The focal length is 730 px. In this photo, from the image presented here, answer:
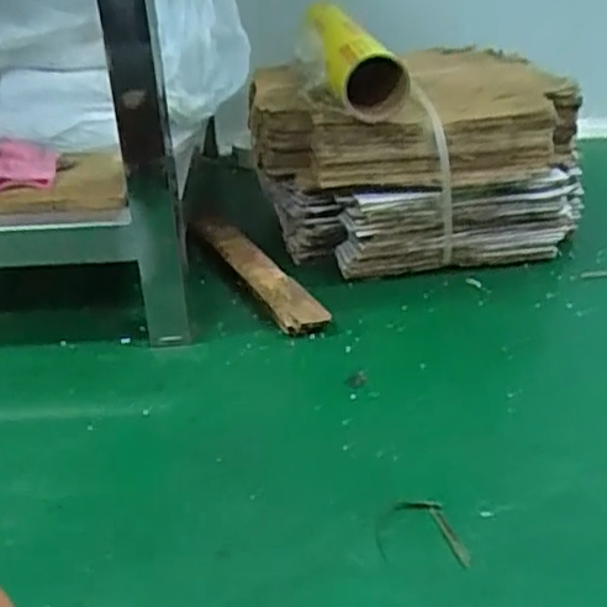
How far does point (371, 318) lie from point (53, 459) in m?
0.418

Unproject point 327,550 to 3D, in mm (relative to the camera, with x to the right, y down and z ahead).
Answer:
(21, 218, 648)

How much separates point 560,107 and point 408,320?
0.350 meters

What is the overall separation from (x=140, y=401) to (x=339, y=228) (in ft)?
1.201

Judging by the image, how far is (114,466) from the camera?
2.526ft

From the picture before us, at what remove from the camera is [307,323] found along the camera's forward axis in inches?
36.64

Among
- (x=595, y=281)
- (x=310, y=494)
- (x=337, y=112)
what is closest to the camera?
(x=310, y=494)

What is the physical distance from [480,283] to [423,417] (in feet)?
0.976

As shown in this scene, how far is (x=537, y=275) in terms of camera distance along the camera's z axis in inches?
40.19

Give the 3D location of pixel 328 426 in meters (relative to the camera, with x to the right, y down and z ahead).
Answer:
(0.027, 0.132, 0.787)

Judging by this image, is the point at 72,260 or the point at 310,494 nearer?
the point at 310,494

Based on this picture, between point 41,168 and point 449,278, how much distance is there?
22.27 inches

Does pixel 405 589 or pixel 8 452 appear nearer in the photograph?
pixel 405 589

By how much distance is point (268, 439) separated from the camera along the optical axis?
2.558 ft

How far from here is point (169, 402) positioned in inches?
33.20

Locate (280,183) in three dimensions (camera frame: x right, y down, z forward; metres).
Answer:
(-0.032, -0.169, 1.026)

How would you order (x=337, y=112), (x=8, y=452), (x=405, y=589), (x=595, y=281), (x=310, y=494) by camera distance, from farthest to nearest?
(x=595, y=281), (x=337, y=112), (x=8, y=452), (x=310, y=494), (x=405, y=589)

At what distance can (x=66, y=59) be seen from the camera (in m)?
1.040

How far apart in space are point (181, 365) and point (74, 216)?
219 mm

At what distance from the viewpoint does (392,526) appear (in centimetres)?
67.2

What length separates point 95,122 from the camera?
3.164 feet

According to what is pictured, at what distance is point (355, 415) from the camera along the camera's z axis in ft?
2.647
